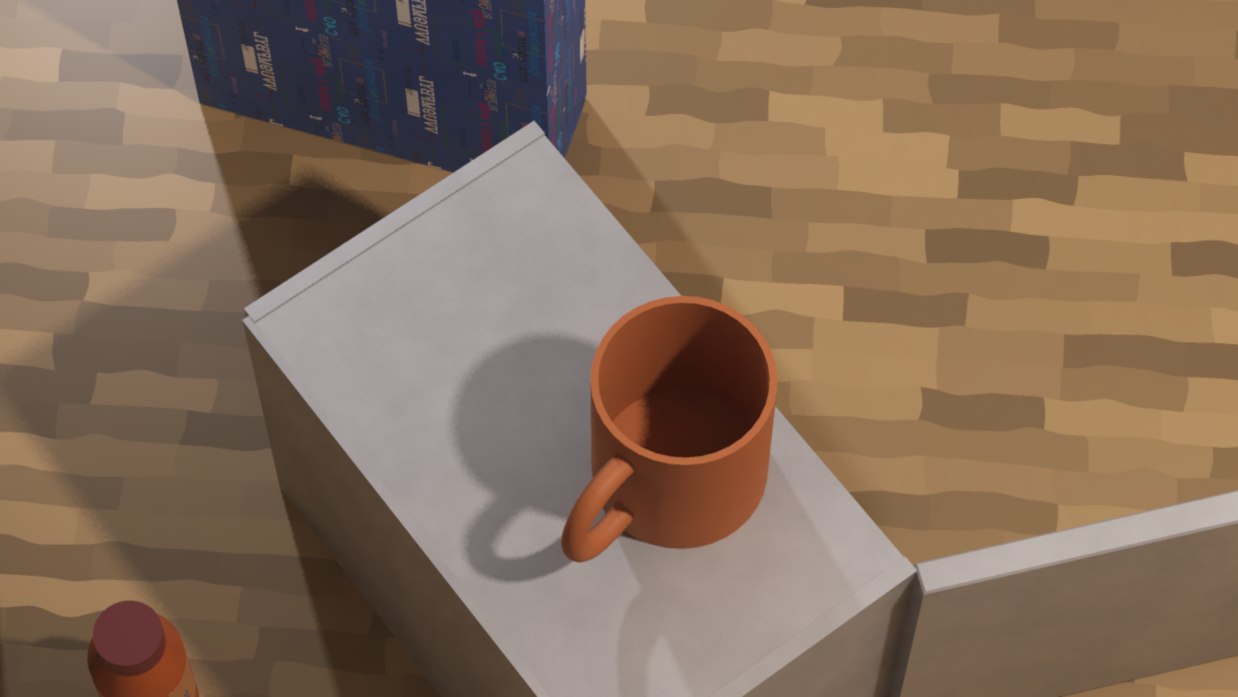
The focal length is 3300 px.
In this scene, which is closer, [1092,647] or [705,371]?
[705,371]

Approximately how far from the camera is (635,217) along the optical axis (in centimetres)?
160.9

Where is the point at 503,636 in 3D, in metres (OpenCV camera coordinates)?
(-0.046, 0.116, 1.327)

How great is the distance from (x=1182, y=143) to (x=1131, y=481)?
0.185 meters

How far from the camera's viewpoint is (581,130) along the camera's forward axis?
64.19 inches

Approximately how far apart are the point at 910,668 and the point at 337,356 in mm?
279

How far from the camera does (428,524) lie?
53.06 inches

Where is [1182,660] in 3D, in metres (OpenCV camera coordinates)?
(0.255, 0.141, 1.495)

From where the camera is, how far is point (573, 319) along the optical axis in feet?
4.556

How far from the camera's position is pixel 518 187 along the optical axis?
1.417 metres

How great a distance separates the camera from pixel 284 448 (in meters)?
1.477

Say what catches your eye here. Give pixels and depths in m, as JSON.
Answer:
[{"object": "bottle", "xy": [138, 654], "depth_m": 1.417}]

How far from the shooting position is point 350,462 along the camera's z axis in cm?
136.5

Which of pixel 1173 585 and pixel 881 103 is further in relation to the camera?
pixel 881 103

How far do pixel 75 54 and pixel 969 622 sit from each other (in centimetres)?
56.1

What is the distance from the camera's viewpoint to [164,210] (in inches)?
63.40

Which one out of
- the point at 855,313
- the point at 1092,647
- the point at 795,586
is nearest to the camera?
the point at 795,586

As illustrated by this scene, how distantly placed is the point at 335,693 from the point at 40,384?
213 mm
